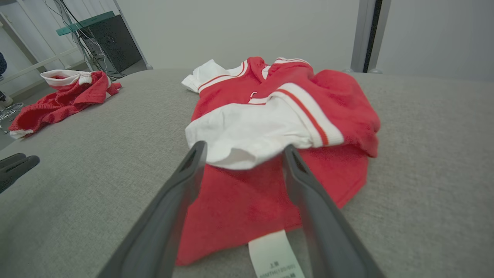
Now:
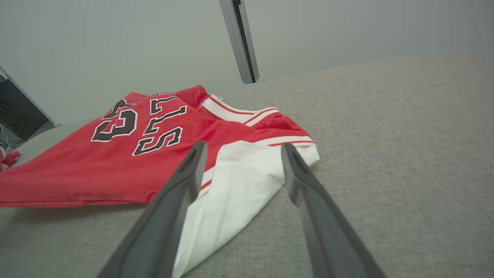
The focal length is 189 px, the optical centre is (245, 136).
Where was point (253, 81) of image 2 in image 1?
[364, 71]
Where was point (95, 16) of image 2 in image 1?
out of view
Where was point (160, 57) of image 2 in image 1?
[267, 21]
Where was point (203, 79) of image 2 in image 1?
[305, 57]
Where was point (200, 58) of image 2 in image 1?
[311, 31]
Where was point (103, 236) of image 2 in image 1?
hidden
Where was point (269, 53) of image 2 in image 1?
[402, 44]
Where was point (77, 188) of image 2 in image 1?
hidden
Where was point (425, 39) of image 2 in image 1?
out of view
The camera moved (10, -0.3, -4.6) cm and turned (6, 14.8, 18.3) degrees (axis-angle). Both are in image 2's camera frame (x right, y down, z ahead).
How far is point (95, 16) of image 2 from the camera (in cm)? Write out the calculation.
Match in image 1: out of view, so can't triangulate
Depth by eye ≈ 56.8 cm
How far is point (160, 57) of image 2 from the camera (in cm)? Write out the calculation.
Match in image 1: (267, 21)
Lens distortion: small
Without the rotation = (267, 21) rotated by (-6, -14.8, -18.3) degrees = (186, 50)
Shift in x = 186 − 160 = 26 px
Pixels from centre = 186 − 245 = -59 px
Depth = (focal length × move right − pixels from centre × move ahead) ÷ shift = (189 × 10 − (-59) × (-4.6)) ÷ 26 = (1890 − 271.4) ÷ 26 = 1618.6 ÷ 26 = 62.3 cm
